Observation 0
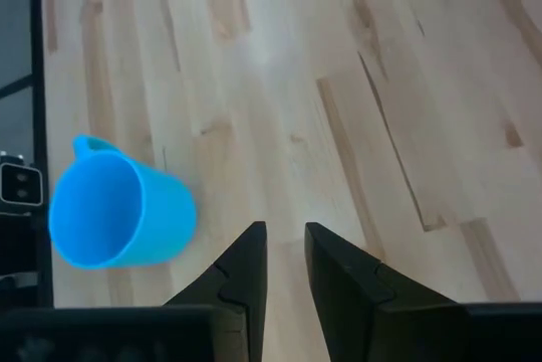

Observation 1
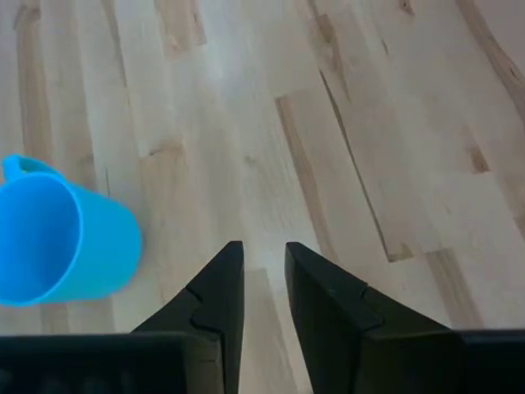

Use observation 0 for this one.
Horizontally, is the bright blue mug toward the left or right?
left

